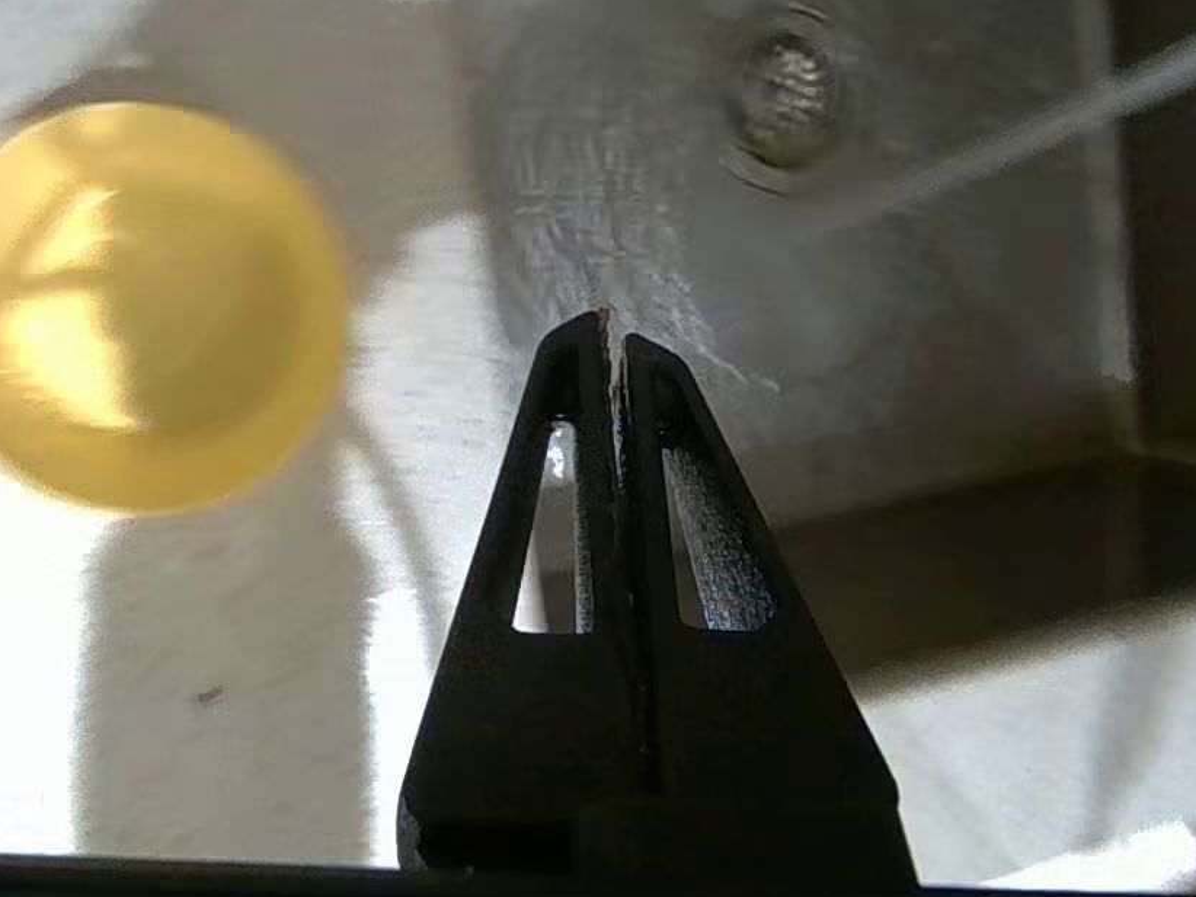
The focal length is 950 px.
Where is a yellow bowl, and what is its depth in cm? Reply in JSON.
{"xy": [131, 267], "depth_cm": 31.8}
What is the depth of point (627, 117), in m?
0.602
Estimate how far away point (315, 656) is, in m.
0.341
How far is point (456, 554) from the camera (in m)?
0.353
